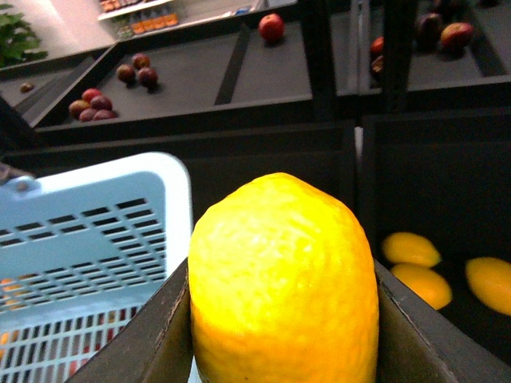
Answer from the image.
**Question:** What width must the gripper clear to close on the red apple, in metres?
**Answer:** 0.095

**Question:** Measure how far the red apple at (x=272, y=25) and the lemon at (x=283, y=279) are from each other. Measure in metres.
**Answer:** 1.255

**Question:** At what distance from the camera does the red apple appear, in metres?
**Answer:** 1.149

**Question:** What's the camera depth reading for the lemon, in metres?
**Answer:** 0.068

